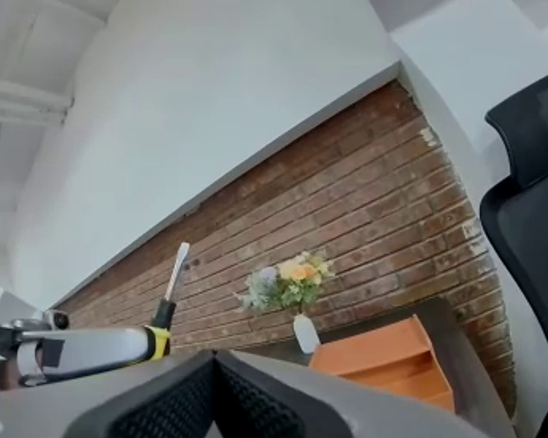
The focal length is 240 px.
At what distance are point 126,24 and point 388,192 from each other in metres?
1.719

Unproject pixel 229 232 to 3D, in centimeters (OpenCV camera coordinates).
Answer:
(-18.3, 5.5, 98.6)

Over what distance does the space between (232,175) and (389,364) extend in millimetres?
738

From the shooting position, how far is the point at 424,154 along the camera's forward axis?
71.3cm

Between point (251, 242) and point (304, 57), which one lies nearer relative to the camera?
point (304, 57)

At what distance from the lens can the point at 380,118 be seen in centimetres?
75.9

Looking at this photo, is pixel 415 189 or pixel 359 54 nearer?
pixel 359 54

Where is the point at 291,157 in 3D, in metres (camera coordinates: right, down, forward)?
(0.066, -0.221, 0.878)

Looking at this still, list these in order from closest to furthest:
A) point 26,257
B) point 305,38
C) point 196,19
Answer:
point 305,38, point 196,19, point 26,257

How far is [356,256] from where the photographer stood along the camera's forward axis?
2.616 feet

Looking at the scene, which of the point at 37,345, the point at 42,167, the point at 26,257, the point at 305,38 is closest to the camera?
the point at 37,345

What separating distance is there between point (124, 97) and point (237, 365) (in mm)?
1457

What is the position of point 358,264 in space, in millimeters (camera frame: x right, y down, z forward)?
(282, 146, 795)

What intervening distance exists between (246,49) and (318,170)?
509 mm

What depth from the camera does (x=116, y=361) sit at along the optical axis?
10.9cm

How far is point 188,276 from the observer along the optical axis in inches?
42.54

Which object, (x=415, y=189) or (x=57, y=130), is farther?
(x=57, y=130)

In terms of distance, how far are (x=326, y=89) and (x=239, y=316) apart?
904 millimetres

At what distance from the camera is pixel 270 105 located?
0.763m

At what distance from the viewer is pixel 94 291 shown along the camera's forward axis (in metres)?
1.477

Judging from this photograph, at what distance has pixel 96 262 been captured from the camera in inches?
47.72

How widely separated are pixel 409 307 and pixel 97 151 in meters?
1.705

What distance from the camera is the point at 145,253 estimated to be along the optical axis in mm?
1198
